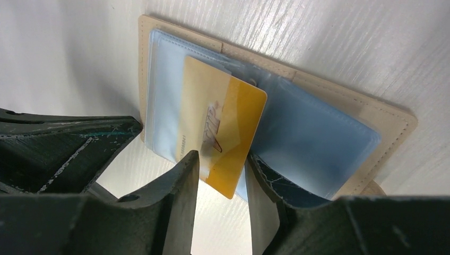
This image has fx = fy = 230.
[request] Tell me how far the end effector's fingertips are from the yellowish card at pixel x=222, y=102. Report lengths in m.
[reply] about 0.037 m
